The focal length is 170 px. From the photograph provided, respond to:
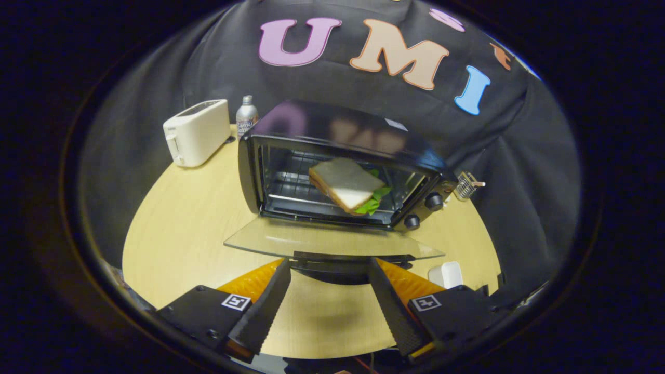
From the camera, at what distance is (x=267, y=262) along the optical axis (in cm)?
25.5

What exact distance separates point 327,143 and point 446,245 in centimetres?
41.8

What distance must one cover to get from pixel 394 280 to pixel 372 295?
199mm

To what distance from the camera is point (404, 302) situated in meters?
0.070

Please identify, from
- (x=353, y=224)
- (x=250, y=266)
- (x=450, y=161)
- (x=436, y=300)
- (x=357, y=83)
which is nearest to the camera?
(x=436, y=300)

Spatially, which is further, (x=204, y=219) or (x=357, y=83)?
(x=357, y=83)

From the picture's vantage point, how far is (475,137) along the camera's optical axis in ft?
2.041

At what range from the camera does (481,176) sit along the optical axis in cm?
79.4

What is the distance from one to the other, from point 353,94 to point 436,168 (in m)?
0.495

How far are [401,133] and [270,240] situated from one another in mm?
349

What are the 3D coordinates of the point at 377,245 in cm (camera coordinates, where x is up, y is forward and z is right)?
(-12.5, 33.4, 8.6)

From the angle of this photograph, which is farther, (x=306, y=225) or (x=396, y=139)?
(x=306, y=225)

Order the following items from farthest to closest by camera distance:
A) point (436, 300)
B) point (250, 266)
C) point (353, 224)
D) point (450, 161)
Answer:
point (450, 161) > point (353, 224) > point (250, 266) > point (436, 300)

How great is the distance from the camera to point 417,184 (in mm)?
268

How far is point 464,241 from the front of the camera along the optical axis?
1.286 feet

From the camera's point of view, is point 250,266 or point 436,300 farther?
point 250,266

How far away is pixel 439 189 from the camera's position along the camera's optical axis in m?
0.245

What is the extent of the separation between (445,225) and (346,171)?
0.368m

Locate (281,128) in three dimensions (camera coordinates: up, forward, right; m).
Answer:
(0.096, 0.197, -0.071)

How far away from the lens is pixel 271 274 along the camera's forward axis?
0.108 meters

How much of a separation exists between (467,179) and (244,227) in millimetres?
747

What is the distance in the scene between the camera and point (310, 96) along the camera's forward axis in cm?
54.2

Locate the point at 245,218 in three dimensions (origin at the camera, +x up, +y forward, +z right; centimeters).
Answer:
(-5.7, 30.7, -18.4)
